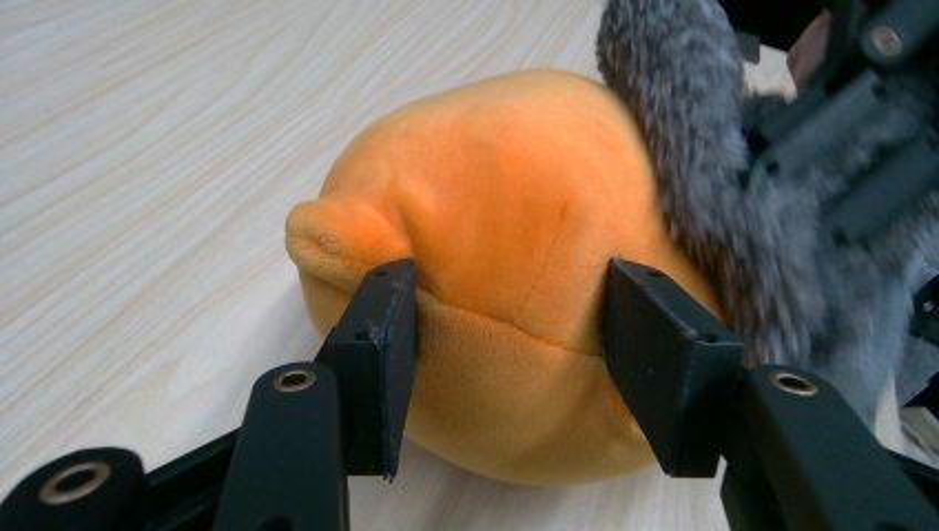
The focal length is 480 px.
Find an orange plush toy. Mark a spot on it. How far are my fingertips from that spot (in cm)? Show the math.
Where the fingertips would meet: at (510, 297), depth ≈ 11.4 cm
Orange plush toy: at (499, 233), depth ≈ 9.6 cm
Ahead = object depth − fingertip depth = 9.6 − 11.4 = -1.8 cm
Right of the fingertips ≈ -0.4 cm
Down from the fingertips ≈ -1.4 cm
Total distance = √(ahead² + right² + down²) = √((-1.8)² + (-0.4)² + (-1.4)²) = 2.3 cm
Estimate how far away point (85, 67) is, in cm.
26.4
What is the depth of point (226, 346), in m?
0.18
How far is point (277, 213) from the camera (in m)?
0.22
